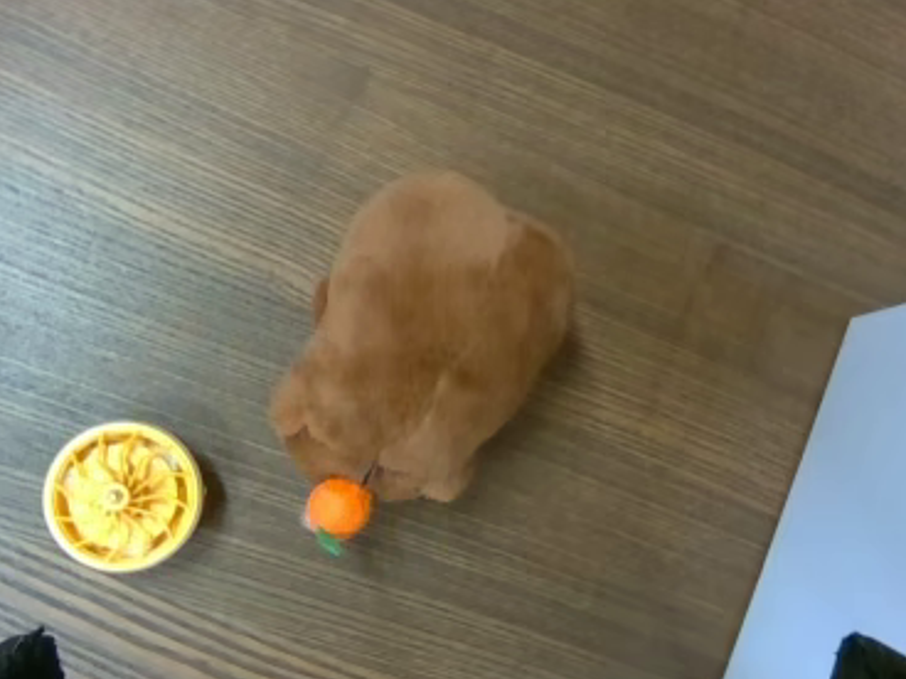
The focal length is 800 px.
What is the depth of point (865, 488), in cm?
29.5
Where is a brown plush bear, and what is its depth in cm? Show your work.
Position in the image: (444, 293)
Edges: (352, 475), (499, 202)
Size in pixels = √((499 − 352)² + (475 − 202)²) = 310 px
Physical size ≈ 9.8 cm
Distance from the camera = focal length × physical size ÷ size in pixels = 800 × 9.8 ÷ 310 = 25.3 cm
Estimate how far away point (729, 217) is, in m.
0.349
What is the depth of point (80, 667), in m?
0.284
